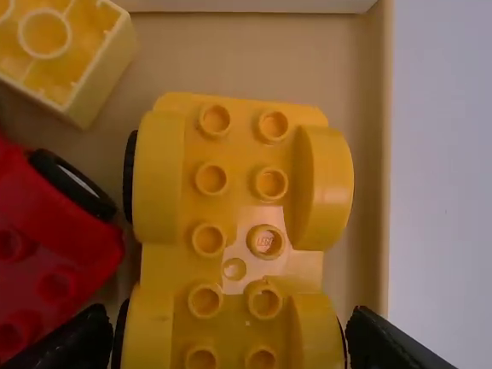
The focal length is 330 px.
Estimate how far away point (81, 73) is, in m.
0.087
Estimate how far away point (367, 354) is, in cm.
8.0
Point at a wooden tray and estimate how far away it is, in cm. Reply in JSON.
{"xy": [366, 97], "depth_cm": 11.7}
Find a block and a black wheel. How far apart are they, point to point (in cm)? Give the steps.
Block: at (87, 50), depth ≈ 8.7 cm
Black wheel: at (73, 184), depth ≈ 8.4 cm
Offset in the image plane ≈ 3.5 cm
Depth offset = 8.7 - 8.4 = 0.3 cm
Total distance = sqrt(offset in the image plane^2 + depth offset^2) = sqrt(3.5^2 + 0.3^2) = 3.5 cm
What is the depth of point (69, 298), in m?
0.086
